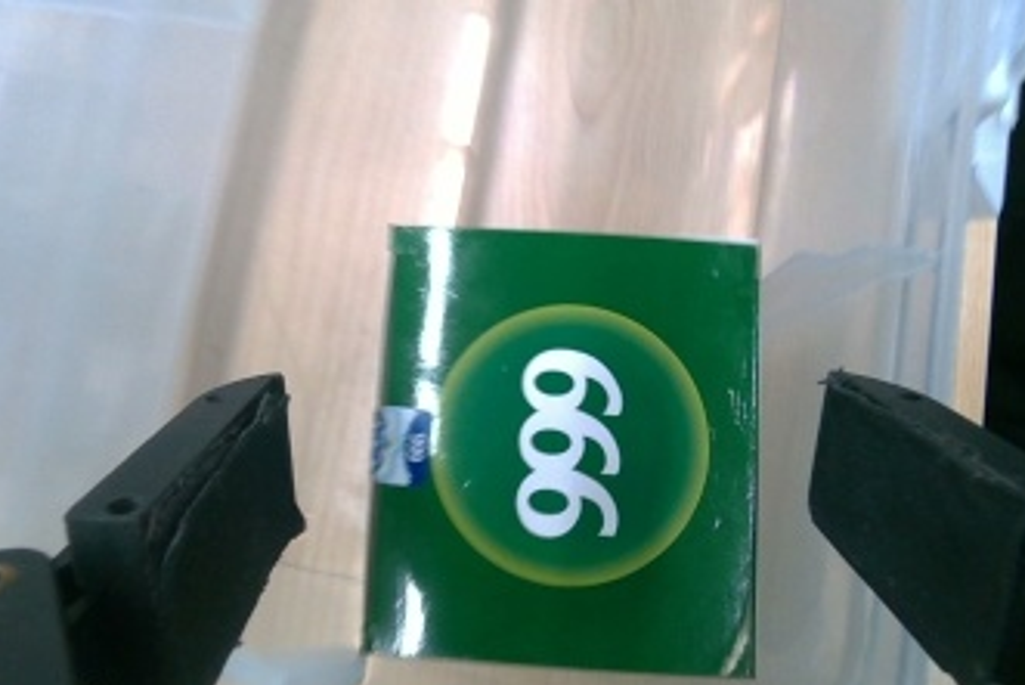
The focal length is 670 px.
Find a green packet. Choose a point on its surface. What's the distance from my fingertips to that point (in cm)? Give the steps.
Where the fingertips would meet: at (544, 410), depth ≈ 11.2 cm
Green packet: at (562, 519), depth ≈ 12.7 cm
Forward = object depth − fingertip depth = 12.7 − 11.2 = 1.5 cm
Right of the fingertips ≈ 0.5 cm
Down from the fingertips ≈ 2.1 cm
Distance = √(forward² + right² + down²) = √(1.5² + 0.5² + 2.1²) = 2.6 cm
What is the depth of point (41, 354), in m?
0.224
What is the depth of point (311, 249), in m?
0.221
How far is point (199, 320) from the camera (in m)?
0.221
